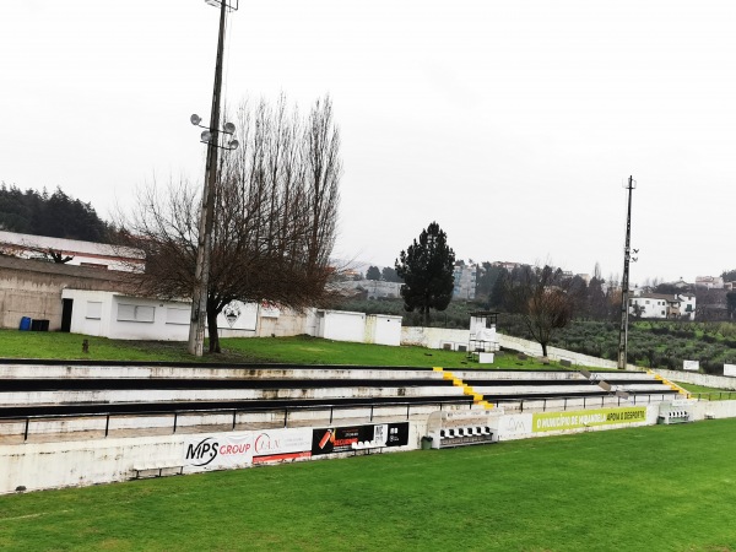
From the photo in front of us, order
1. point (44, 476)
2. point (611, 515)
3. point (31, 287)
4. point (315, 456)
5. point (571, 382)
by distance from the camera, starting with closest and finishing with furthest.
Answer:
point (44, 476) < point (611, 515) < point (315, 456) < point (31, 287) < point (571, 382)

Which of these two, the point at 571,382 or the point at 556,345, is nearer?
the point at 571,382

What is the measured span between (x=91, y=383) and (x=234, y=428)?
4.93 meters

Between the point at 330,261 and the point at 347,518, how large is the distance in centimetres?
2899

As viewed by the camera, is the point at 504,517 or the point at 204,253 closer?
the point at 504,517

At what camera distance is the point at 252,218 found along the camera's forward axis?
91.8ft

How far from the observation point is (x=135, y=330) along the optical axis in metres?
30.9

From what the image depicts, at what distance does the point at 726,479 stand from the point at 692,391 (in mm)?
31058

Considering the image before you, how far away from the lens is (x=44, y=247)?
60.5 meters

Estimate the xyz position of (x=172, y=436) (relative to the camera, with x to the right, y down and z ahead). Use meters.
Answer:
(-4.88, 3.99, 15.58)

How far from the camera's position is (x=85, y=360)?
2095 cm

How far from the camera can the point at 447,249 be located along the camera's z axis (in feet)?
206

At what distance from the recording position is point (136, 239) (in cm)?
2981

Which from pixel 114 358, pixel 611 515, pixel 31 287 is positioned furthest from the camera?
pixel 31 287

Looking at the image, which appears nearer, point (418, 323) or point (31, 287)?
point (31, 287)

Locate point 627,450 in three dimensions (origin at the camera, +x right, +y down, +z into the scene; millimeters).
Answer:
(10473, 7057, 25234)

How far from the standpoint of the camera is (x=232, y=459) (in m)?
16.8

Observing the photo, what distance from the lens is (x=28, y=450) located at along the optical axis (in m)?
13.0

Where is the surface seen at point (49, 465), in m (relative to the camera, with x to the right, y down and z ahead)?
(-6.78, 4.04, 13.31)

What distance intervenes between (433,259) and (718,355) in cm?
3633

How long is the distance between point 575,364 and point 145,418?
42.8 meters

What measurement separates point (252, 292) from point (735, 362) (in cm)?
5829

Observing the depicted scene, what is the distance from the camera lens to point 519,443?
24906mm
